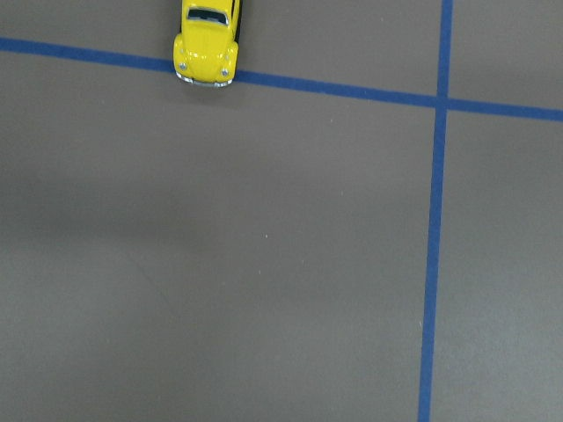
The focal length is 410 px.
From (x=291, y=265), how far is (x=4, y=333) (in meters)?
0.221

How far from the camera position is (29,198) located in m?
0.309

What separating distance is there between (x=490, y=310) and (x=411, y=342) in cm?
7.5

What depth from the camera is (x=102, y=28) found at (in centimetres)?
32.2

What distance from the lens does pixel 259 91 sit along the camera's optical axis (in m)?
0.335

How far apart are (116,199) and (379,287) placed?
0.223 meters

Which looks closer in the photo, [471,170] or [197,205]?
[197,205]

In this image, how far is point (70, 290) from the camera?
30.8 cm

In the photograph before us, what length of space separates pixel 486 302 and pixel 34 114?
397 millimetres

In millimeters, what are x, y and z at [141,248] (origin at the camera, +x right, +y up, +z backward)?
(-109, -30, -316)

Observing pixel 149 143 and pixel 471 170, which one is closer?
pixel 149 143

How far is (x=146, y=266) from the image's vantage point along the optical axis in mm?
315

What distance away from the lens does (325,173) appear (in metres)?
0.336

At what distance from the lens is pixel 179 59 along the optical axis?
1.006 feet

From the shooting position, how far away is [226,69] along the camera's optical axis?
31.2 cm

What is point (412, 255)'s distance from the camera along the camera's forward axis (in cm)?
34.0

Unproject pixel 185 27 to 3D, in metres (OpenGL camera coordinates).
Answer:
(-0.071, 0.134, -0.299)

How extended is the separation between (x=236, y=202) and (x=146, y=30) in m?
0.157

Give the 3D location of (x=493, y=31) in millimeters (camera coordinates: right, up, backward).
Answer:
(192, 161, -365)

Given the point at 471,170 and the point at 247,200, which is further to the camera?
the point at 471,170

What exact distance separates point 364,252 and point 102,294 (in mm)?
209
